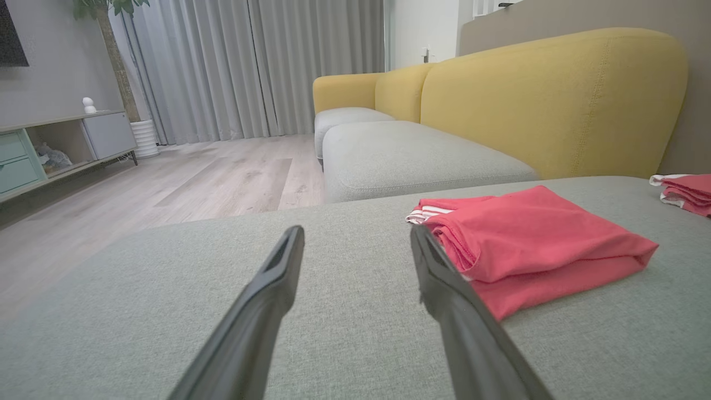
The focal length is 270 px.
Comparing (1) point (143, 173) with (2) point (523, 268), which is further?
(1) point (143, 173)

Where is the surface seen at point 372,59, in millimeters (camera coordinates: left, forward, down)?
(-208, 3337, -1886)

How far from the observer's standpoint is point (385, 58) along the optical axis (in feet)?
10.957

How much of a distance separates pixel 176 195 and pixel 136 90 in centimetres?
238.3

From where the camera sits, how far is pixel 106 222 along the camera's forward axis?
133.6cm

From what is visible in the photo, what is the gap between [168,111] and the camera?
3248 mm

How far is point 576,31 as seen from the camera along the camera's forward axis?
0.917 m

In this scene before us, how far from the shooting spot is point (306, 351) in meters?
0.201

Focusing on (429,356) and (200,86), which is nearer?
(429,356)

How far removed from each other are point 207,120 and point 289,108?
104.0 cm

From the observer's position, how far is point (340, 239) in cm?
33.6

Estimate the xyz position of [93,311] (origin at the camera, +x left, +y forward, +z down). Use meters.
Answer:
(0.261, 0.256, 0.100)

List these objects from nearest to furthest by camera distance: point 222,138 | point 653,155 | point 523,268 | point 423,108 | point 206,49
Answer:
1. point 523,268
2. point 653,155
3. point 423,108
4. point 206,49
5. point 222,138

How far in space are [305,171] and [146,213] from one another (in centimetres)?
97.8

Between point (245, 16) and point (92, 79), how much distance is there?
5.434 feet

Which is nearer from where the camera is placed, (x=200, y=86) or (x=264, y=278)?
(x=264, y=278)

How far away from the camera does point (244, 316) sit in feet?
0.212

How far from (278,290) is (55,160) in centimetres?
272.2

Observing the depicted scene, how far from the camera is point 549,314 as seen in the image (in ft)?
0.711

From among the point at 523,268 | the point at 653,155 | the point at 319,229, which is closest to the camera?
the point at 523,268

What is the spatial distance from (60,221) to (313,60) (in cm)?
286.8

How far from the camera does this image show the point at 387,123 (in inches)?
54.61

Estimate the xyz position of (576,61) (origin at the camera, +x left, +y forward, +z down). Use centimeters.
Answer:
(-53.6, 63.2, -36.4)
